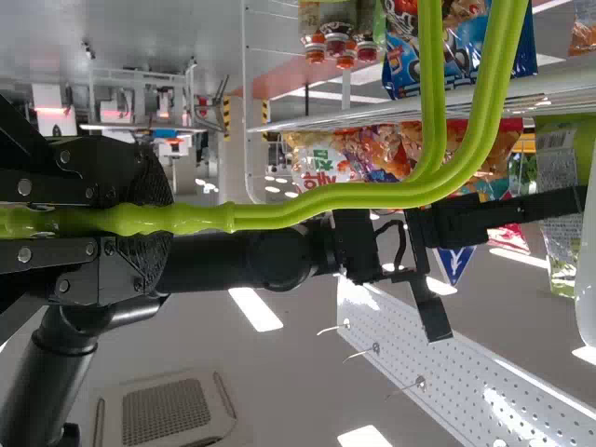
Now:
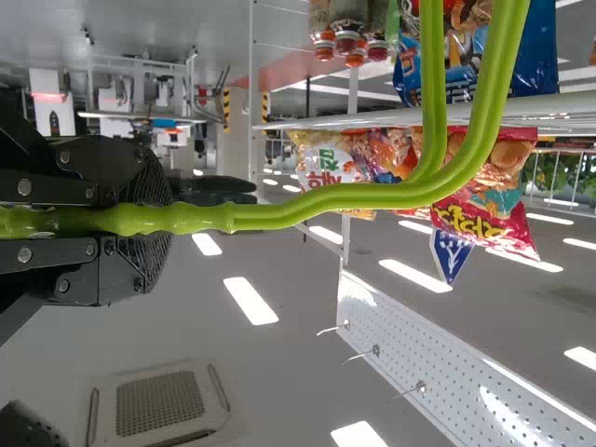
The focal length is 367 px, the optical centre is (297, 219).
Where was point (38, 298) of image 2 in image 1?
on the gripper
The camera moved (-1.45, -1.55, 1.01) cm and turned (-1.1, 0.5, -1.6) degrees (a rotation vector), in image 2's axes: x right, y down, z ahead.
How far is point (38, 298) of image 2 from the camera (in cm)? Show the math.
Match in image 1: it moves with the camera, so can't triangulate
Depth by eye ≈ 12.0 cm
